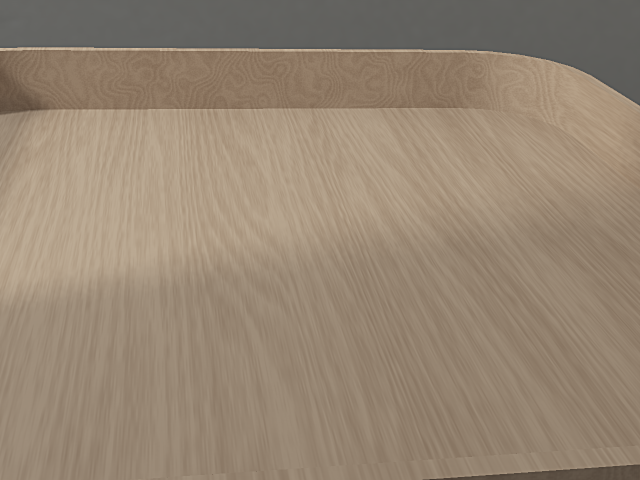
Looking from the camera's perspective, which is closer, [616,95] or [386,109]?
[616,95]

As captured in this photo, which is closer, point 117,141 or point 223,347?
point 223,347

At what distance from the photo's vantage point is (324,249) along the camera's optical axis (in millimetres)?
283

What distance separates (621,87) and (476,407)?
1.075 ft

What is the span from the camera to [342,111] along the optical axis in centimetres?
41.7

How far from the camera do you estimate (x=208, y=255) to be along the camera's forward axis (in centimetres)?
27.6

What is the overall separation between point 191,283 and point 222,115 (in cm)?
15.9

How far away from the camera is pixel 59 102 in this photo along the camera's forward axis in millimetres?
400

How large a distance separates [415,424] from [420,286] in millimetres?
67

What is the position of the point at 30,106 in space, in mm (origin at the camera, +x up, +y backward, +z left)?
(58, -398, 126)

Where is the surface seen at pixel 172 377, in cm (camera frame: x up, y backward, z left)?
(-3.2, -21.6, 3.5)

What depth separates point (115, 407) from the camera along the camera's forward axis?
0.204 m

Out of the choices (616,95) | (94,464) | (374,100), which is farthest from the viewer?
(374,100)

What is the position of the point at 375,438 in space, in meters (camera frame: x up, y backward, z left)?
(-0.043, -0.198, -0.012)

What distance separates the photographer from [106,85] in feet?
1.312

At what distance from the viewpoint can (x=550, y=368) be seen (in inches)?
8.93

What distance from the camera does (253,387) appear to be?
0.702ft

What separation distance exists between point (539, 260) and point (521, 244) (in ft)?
0.039

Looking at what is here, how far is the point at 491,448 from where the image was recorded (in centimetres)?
19.7

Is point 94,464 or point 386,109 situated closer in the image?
point 94,464

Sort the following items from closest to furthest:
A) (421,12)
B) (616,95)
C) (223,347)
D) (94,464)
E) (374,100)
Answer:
(94,464) < (223,347) < (616,95) < (374,100) < (421,12)

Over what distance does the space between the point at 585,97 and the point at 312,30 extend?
243 mm
